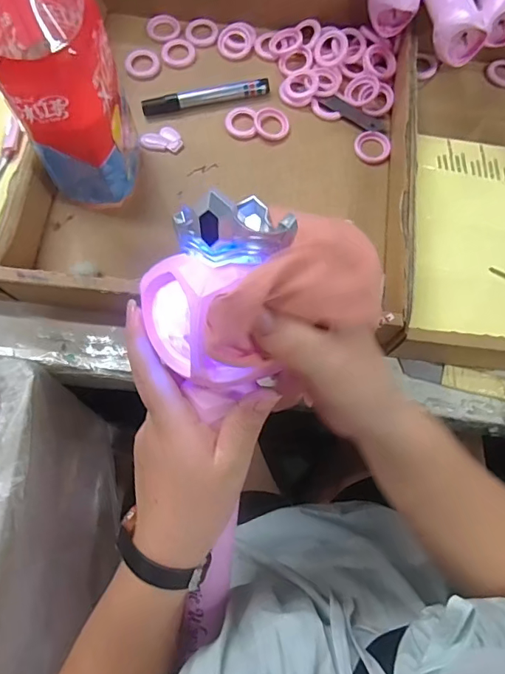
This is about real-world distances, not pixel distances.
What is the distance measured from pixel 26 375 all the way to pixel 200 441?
20.7 centimetres

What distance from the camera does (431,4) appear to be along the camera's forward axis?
0.449 metres

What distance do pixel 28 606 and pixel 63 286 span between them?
0.266 metres

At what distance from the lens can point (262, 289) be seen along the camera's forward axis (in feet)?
0.699

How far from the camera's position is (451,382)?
41.4 centimetres

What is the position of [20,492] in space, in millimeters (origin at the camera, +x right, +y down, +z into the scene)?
(-183, 123, 365)

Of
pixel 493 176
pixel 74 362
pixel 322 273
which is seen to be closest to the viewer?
pixel 322 273

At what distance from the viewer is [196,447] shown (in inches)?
10.06

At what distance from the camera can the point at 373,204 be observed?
0.465 m

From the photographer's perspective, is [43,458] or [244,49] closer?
[43,458]

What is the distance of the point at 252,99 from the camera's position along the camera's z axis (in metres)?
0.497

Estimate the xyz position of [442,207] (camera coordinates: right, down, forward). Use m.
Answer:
(0.184, -0.126, 0.448)

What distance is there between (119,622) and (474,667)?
0.193 metres

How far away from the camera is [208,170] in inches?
18.82

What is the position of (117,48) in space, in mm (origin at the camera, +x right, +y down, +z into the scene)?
(-153, -325, 530)

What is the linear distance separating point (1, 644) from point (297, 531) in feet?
0.858

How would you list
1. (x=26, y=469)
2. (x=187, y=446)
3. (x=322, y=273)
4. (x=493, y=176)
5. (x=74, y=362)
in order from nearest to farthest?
(x=322, y=273), (x=187, y=446), (x=26, y=469), (x=74, y=362), (x=493, y=176)

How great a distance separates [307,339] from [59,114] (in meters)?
0.260

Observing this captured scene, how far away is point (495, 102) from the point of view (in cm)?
50.7

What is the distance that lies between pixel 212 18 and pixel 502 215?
38.4 cm

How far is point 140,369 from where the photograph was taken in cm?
26.0

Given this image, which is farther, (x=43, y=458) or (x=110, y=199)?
(x=110, y=199)

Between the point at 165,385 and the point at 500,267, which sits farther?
the point at 500,267
